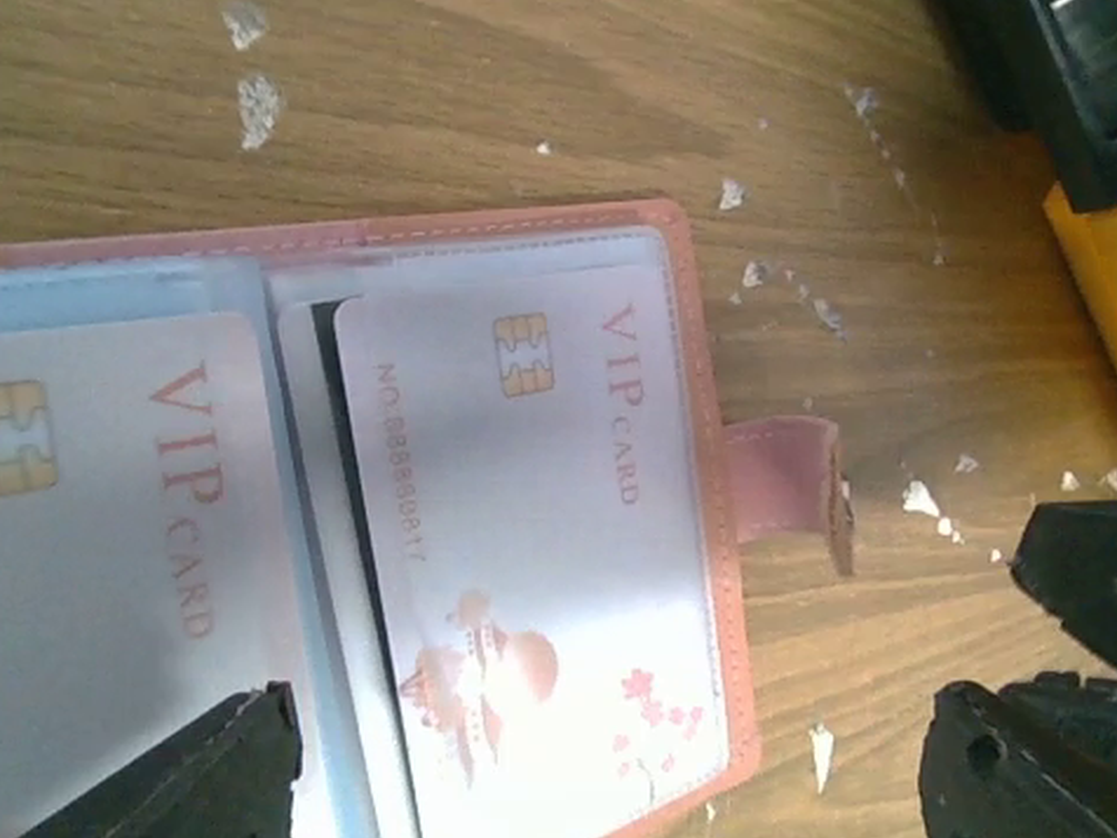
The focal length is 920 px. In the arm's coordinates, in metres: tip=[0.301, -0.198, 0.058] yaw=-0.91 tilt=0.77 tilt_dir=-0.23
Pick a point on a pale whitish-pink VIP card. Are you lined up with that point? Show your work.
Pale whitish-pink VIP card: pixel (517, 404)
Where the gripper would land if lowered vertically: (439, 669)
Gap right in the image ≈ 0.013 m
Gap up in the image ≈ 0.036 m
Image right, in the arm's axes = (cos(yaw), sin(yaw)) = (cos(-0.91), sin(-0.91)) = (0.614, -0.790)
Image up, in the arm's axes = (-sin(yaw), cos(yaw)) = (0.790, 0.614)
Move = gap right * image right + gap up * image up = 0.013 * (0.614, -0.790) + 0.036 * (0.790, 0.614) = (0.036, 0.012) m
Target = tip + move = (0.301, -0.198) + (0.036, 0.012) = (0.337, -0.186) m
Length of the move = sqrt(0.036^2 + 0.012^2) = 0.038 m
Lined up (within 0.02 m)? 0.038 >= 0.02, so no
